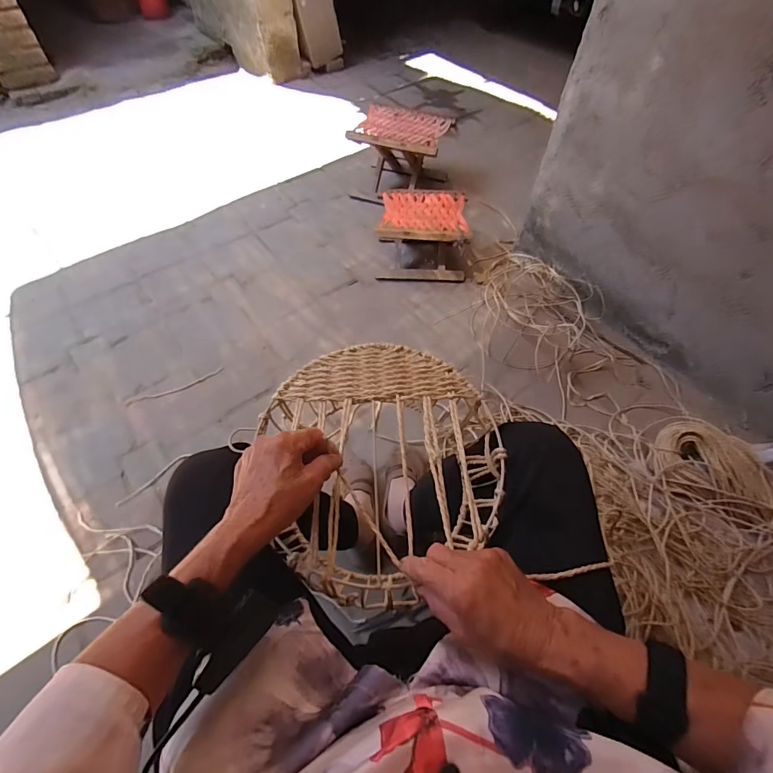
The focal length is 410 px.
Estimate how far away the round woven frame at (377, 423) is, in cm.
46.9
